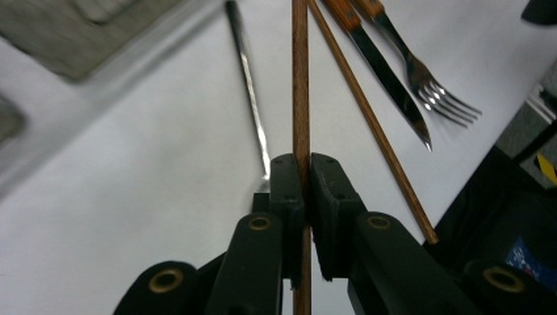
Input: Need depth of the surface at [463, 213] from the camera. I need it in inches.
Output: 8.3 inches.
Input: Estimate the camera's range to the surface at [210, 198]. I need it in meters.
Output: 0.184 meters.
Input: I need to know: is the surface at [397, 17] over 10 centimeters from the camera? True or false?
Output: True.
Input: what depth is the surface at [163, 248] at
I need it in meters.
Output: 0.175 meters.
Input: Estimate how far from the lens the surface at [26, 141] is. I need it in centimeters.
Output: 17.1 centimeters.
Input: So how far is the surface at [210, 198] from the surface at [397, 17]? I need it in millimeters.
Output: 201 millimeters.
